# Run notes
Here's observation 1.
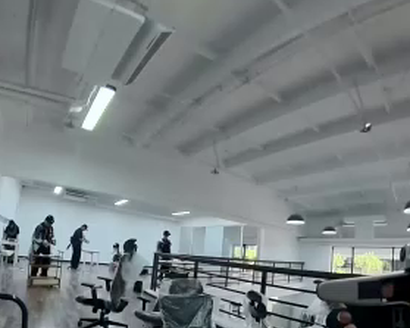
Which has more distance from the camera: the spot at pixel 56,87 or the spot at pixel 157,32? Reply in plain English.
It would be the spot at pixel 56,87.
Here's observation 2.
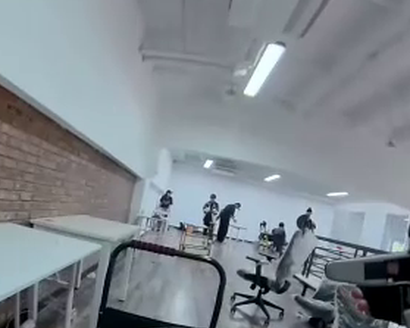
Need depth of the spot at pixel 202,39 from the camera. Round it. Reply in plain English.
300 cm from the camera.
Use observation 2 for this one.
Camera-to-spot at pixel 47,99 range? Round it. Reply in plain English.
I'd say 104 cm.
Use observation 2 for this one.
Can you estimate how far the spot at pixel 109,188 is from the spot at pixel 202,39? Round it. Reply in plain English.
Around 235 cm.
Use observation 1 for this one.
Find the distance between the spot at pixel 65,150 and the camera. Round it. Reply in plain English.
It's about 375 cm away.
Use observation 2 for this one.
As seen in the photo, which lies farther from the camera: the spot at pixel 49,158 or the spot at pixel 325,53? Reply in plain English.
The spot at pixel 325,53, it's more distant.
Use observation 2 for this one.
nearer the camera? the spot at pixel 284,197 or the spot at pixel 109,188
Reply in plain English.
The spot at pixel 109,188.
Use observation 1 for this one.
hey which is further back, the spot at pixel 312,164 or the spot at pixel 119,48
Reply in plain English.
Looks like the spot at pixel 312,164.
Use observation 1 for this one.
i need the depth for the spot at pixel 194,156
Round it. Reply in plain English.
That's 544 cm.
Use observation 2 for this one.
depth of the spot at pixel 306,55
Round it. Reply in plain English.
I'd estimate 306 cm.
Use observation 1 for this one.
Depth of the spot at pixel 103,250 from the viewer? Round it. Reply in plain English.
Its depth is about 483 cm.
